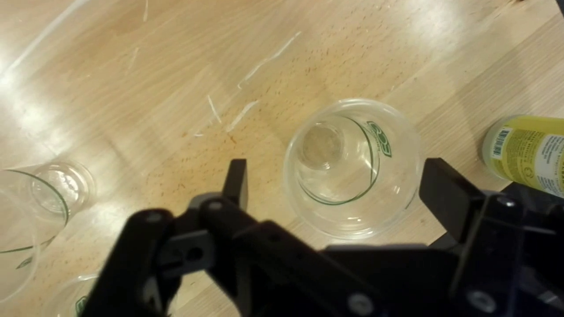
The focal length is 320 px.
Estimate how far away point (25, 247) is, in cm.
31.3
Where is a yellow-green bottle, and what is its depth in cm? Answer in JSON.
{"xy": [526, 152], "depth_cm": 28.4}
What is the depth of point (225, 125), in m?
0.309
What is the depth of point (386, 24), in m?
0.306
